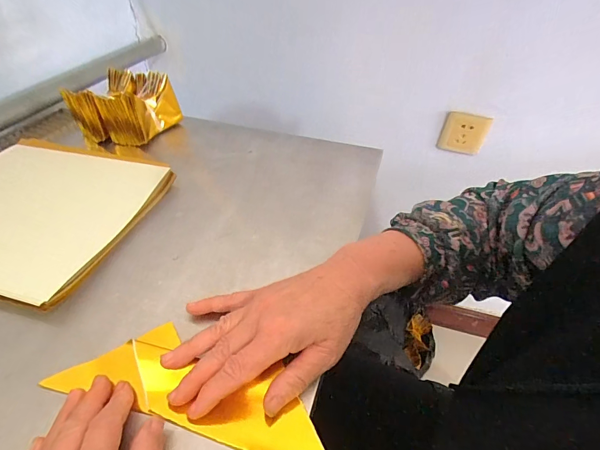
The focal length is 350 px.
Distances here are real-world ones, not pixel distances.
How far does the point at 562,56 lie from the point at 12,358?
0.858 metres

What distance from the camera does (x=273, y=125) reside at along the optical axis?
0.822 metres

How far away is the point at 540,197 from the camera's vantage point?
0.307m

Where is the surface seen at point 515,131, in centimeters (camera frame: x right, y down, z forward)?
(46.8, -20.3, 75.4)

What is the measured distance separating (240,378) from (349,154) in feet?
1.214

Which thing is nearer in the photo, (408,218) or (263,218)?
(408,218)

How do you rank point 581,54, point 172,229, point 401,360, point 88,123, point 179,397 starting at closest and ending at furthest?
point 179,397, point 172,229, point 88,123, point 581,54, point 401,360

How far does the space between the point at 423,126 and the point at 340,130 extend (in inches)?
6.89

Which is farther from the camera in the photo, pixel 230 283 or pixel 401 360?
pixel 401 360

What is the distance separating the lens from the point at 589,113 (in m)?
0.715

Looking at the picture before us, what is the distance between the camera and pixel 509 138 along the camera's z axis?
2.523 feet

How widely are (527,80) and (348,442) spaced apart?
0.676m

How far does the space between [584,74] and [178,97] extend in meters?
0.871

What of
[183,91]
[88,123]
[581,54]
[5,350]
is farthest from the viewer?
[183,91]

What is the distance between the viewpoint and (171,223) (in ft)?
1.372

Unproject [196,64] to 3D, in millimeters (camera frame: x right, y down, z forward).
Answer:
(-234, -363, 786)

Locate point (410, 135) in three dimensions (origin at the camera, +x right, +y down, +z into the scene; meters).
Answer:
(0.244, -0.197, 0.766)

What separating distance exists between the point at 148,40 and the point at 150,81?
1.040ft

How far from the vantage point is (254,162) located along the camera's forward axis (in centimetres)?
51.2

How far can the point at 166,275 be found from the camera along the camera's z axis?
1.180 feet

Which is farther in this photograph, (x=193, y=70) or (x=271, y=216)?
(x=193, y=70)

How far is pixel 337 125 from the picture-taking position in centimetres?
76.6

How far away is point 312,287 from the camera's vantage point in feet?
0.943
